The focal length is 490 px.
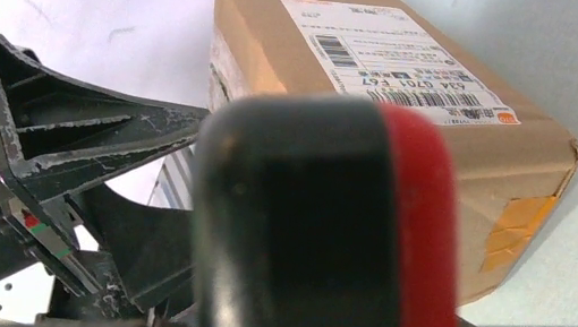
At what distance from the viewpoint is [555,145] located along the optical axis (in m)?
0.190

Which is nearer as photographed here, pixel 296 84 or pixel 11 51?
pixel 296 84

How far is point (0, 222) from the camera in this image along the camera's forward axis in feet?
0.764

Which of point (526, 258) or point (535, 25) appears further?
point (535, 25)

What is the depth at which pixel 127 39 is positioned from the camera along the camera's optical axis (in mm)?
644

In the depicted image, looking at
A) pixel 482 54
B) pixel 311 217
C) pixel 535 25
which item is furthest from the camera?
pixel 482 54

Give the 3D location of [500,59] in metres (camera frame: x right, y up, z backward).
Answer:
(0.123, 0.061, -0.278)

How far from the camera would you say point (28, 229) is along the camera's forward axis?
212mm

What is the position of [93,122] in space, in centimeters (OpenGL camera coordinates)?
(-8.4, 1.7, -21.7)

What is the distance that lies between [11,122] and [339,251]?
0.204 meters

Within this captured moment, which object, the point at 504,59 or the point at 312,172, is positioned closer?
the point at 312,172

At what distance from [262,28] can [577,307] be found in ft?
0.629

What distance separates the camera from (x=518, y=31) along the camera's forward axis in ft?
0.893

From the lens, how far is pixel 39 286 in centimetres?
39.2

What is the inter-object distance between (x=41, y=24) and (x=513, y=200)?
586 mm

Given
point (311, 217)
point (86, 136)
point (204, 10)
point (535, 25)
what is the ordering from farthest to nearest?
point (204, 10), point (535, 25), point (86, 136), point (311, 217)

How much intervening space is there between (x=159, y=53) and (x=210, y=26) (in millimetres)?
77

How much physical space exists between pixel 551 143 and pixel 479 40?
0.414 ft

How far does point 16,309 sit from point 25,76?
0.238m

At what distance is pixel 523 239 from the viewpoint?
0.731 ft

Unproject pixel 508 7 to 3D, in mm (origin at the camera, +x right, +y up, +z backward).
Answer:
(129, 92, -281)

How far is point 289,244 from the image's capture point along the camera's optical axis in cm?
4.3

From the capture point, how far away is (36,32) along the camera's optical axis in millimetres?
602
